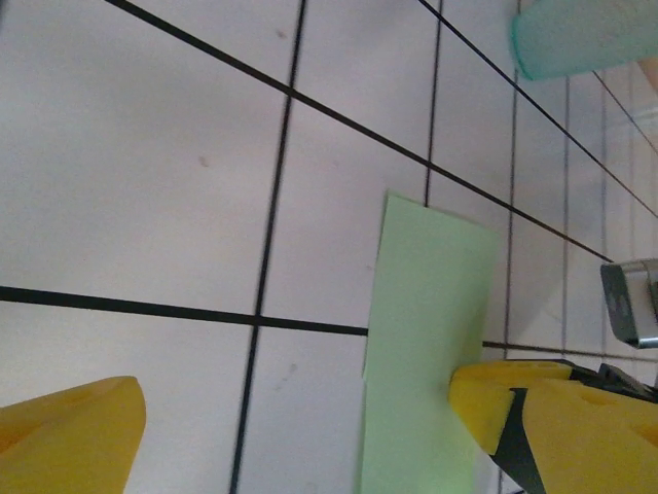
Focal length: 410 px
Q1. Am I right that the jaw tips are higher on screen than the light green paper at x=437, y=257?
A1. no

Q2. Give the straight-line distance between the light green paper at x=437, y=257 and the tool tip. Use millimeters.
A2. roughly 161 millimetres

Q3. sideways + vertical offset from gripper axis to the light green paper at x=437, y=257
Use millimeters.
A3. right by 63 millimetres / down by 38 millimetres

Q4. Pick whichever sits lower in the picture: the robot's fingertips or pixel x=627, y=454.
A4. pixel x=627, y=454

